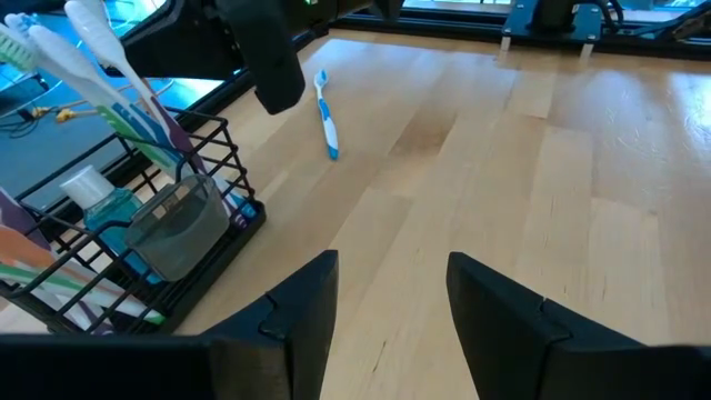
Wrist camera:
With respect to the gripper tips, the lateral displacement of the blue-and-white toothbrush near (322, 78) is 61 mm to the left.
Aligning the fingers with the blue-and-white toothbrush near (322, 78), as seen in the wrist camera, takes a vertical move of 49 mm up.
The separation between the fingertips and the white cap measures 222 mm.
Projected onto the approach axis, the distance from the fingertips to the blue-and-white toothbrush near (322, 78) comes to 418 mm.
